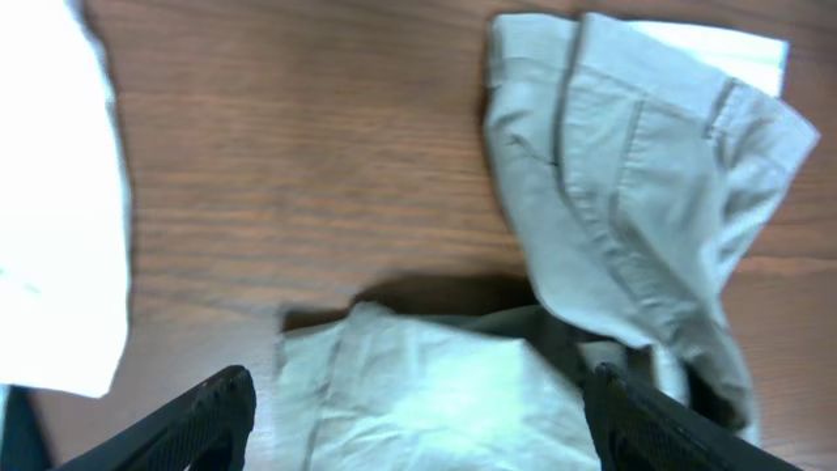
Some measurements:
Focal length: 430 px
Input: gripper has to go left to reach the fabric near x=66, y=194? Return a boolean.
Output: true
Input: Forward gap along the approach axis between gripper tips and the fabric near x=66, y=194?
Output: 15.3 centimeters in the pointing direction.
